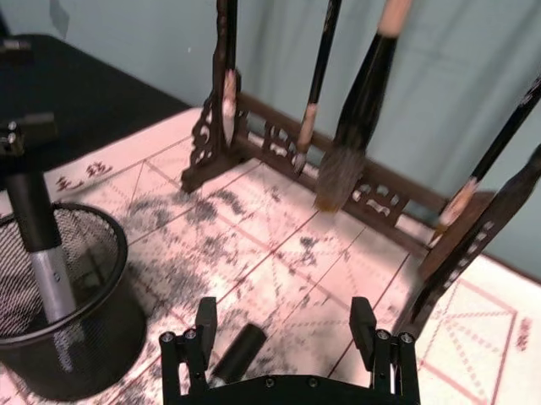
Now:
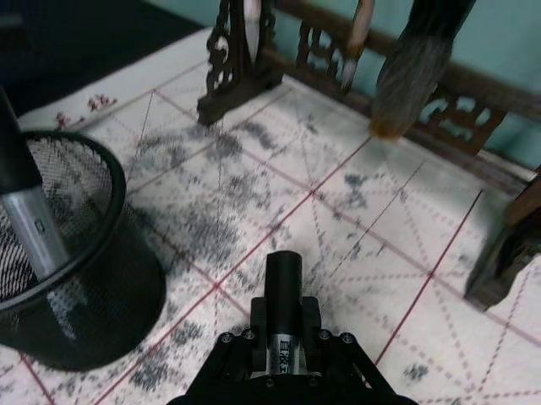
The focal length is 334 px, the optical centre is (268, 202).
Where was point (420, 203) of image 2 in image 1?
[360, 262]
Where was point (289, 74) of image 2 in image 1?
[257, 157]
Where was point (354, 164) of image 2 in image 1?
[308, 228]
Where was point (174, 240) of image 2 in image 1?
[156, 290]
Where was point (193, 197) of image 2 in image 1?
[173, 254]
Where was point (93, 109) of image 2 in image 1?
[91, 174]
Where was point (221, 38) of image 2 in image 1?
[203, 126]
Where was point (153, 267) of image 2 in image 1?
[138, 312]
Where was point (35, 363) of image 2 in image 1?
[31, 394]
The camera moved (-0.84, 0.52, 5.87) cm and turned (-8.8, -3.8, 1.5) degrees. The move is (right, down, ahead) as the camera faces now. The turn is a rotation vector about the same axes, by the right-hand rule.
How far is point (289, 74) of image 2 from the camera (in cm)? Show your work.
Same point in image 1: (257, 157)
Lens distortion: small
Corrected for the turn = (257, 157) rotated by (8.8, 3.8, -1.5) degrees = (277, 103)
Parallax in y = 103 - 74 = 29 px
Pixels from centre = 103 - 202 = -99 px
Depth = (focal length * move down - pixels from centre * move ahead) / parallax = (334 * 0.52 - (-99) * 5.87) / 29 = (173.68 - (-581.13)) / 29 = 754.81 / 29 = 26.0 cm
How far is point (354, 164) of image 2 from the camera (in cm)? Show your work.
Same point in image 1: (308, 228)
Lens distortion: small
Corrected for the turn = (308, 228) rotated by (8.8, 3.8, -1.5) degrees = (331, 175)
Parallax in x = 331 - 354 = -23 px
Pixels from centre = 331 - 268 = 63 px
Depth = (focal length * move right - pixels from centre * move ahead) / parallax = (334 * (-0.84) - 63 * 5.87) / (-23) = (-280.56 - 369.81) / (-23) = -650.37 / (-23) = 28.3 cm
